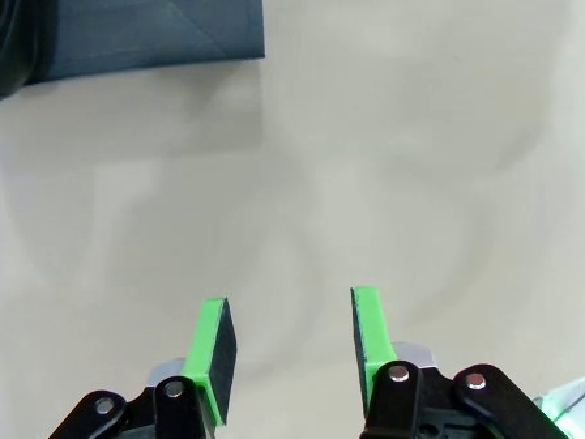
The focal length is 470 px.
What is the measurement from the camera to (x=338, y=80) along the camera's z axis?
37.7 cm

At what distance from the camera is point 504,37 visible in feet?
1.307

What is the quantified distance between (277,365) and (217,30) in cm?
28.7

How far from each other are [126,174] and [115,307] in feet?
0.372

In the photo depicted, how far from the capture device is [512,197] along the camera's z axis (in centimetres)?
43.1

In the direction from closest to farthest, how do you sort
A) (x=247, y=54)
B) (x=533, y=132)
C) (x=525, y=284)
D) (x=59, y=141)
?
(x=247, y=54), (x=59, y=141), (x=533, y=132), (x=525, y=284)

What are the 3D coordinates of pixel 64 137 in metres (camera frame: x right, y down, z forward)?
(-0.181, -0.063, 0.343)

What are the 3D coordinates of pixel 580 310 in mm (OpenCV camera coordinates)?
(339, 112, 482)

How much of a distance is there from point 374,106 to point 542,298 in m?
0.285

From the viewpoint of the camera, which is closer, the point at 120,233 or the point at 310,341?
the point at 120,233

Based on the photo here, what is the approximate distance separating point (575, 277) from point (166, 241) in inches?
17.17

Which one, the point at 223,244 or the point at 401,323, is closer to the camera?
the point at 223,244

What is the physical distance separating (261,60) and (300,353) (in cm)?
25.6

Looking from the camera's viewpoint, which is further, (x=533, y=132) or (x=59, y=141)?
(x=533, y=132)

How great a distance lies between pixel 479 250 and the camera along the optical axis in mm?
435

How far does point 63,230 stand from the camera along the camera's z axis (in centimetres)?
35.7

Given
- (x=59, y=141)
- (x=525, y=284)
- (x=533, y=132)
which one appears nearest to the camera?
(x=59, y=141)

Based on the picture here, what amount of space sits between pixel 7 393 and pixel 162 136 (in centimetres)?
28.8

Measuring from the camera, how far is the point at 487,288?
445 millimetres

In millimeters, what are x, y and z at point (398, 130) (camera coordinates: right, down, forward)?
(92, -76, 395)

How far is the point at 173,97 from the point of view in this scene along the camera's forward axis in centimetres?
35.4

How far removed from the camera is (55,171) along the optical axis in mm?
347

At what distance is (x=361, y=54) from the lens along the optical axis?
37.6cm
